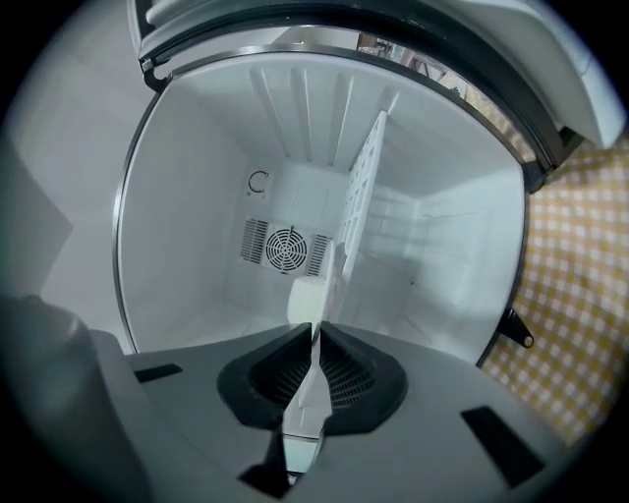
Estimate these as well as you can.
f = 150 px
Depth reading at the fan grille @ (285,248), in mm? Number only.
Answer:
286
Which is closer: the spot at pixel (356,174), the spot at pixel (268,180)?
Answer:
spot at pixel (356,174)
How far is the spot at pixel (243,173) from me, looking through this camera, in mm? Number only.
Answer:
267
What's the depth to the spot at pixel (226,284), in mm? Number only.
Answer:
305
